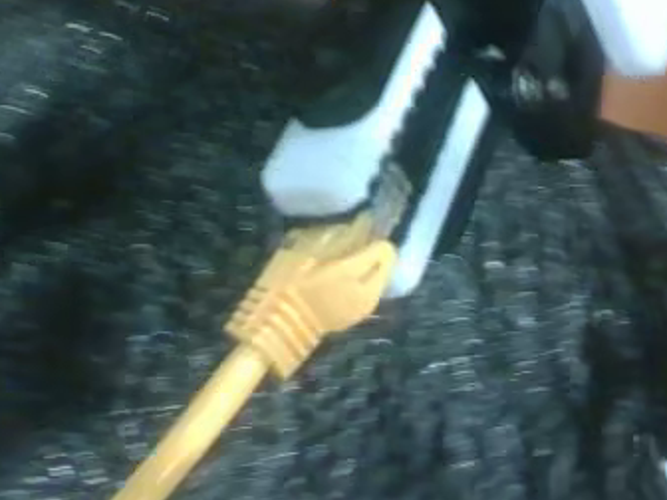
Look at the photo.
1. Give me the range from the camera to the spot at pixel (529, 471).
20 inches
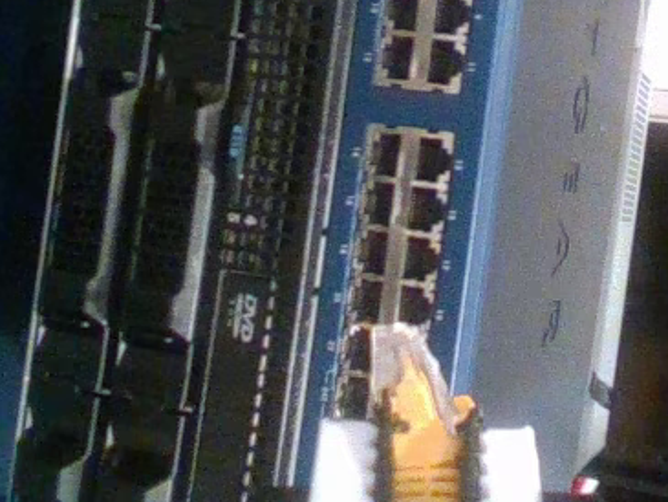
2. Give me the range from the camera to the switch near (542, 138).
15 inches
